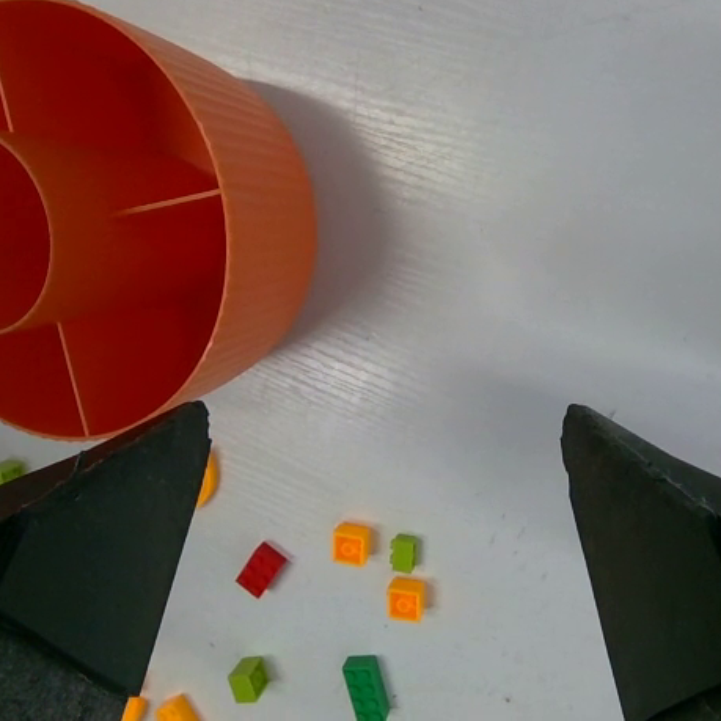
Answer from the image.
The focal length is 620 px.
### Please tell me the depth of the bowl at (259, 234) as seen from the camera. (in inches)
8.0 inches

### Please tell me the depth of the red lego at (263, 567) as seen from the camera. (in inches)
12.3 inches

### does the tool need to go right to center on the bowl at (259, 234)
Nope

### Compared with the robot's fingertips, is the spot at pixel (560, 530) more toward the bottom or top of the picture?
Bottom

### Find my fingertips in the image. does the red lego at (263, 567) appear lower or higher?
Lower

